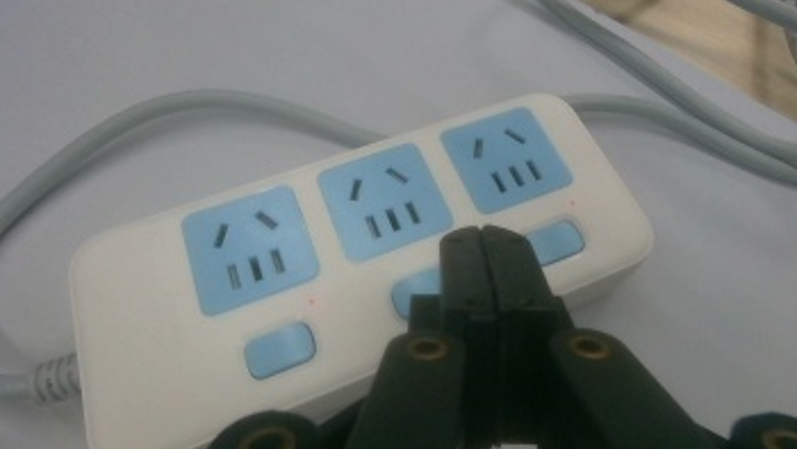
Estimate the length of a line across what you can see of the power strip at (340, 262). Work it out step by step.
True size: about 16.7 cm
Endpoints: (78, 370), (603, 155)
Size in the image = sqrt((603 - 78)^2 + (370 - 155)^2) = 567 px
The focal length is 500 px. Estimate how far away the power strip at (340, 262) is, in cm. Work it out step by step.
Distance from the camera = focal length * true size / size in the image = 500 * 16.7 / 567 = 14.7 cm
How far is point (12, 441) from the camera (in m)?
0.147
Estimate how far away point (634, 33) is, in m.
0.239
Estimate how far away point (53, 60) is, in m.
0.214
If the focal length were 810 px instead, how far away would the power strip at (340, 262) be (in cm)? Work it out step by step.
Distance from the camera = focal length * true size / size in the image = 810 * 16.7 / 567 = 23.9 cm
